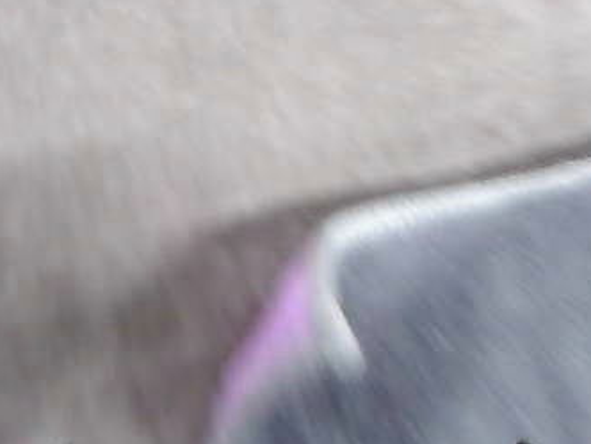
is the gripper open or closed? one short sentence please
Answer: i can't tell, since the gripper's fingers aren't clearly visible in this blurry photo.
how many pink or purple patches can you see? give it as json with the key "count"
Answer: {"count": 1}
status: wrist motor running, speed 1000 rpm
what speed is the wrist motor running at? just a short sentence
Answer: the wrist motor is running at 1000 rpm.
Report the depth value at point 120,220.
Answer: Estimated at 15.6 cm.
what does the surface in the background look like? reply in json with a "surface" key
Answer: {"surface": "a blurry, plain beige-grey surface"}
